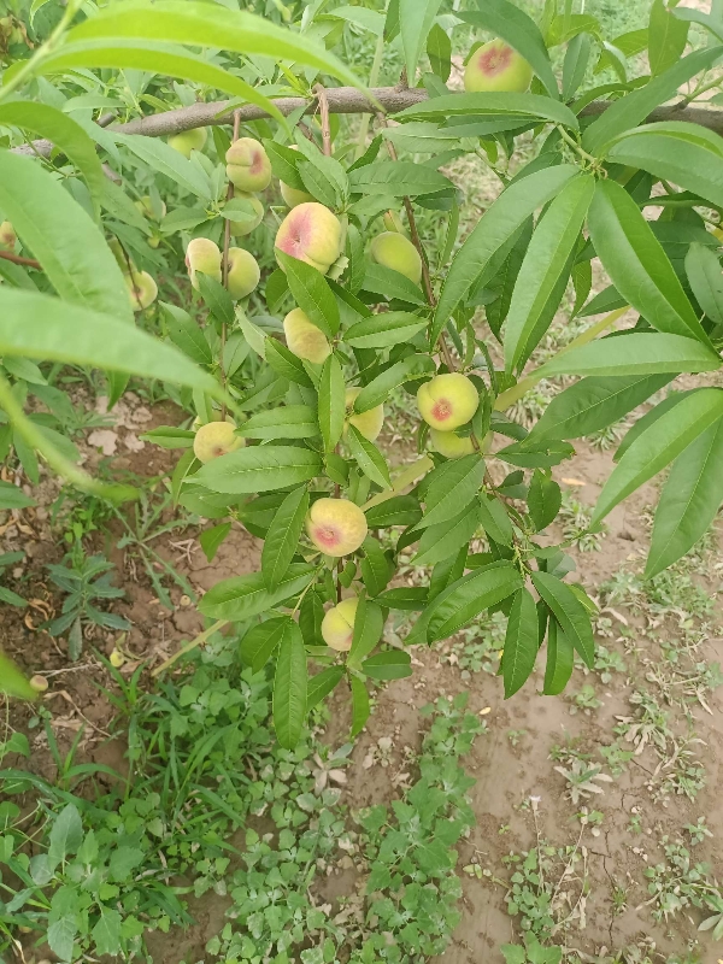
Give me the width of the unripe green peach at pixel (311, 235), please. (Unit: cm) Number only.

4.7

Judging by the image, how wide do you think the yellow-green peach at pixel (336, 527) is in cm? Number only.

4.7

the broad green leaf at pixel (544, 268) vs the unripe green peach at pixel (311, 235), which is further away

unripe green peach

